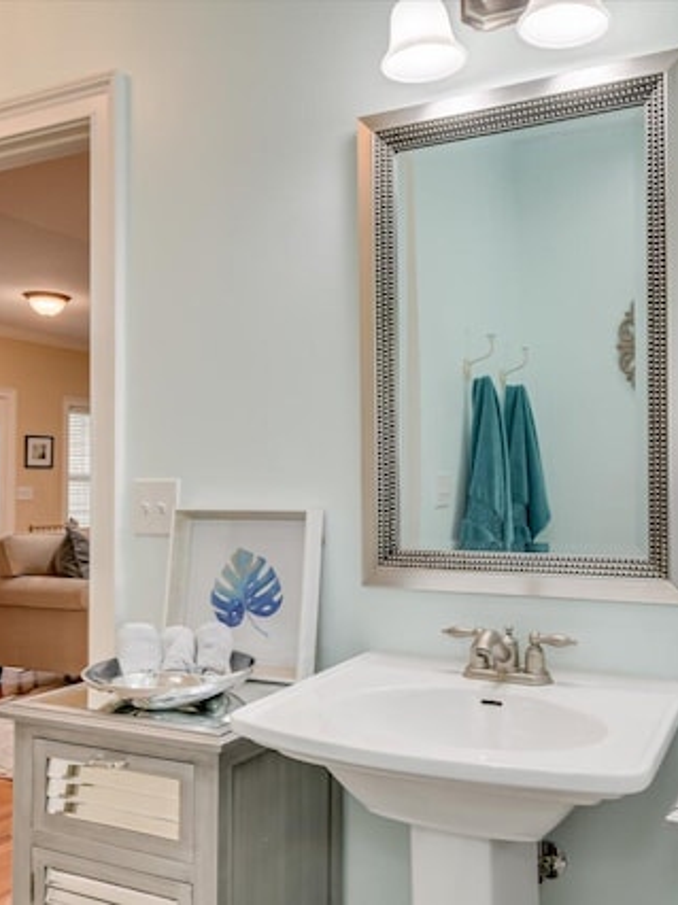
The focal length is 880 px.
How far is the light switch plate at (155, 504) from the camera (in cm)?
207.0
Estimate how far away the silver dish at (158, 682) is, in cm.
166.2
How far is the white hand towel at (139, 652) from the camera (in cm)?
175.9
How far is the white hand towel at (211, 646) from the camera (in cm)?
176.4
